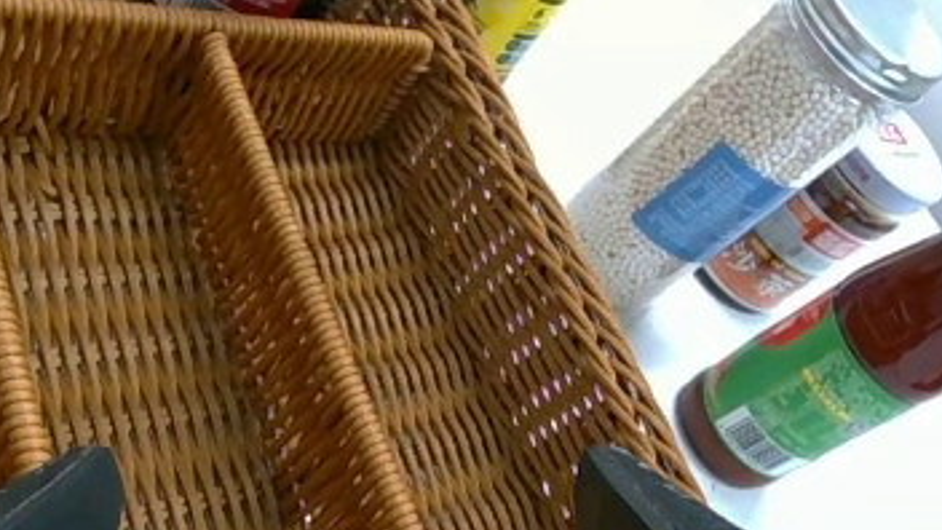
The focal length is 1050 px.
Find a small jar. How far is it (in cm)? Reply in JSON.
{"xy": [844, 52], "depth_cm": 33.5}
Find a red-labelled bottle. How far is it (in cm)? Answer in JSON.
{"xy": [935, 311], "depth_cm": 34.4}
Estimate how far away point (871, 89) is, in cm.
33.9
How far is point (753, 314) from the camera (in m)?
0.49
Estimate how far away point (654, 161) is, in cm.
39.5
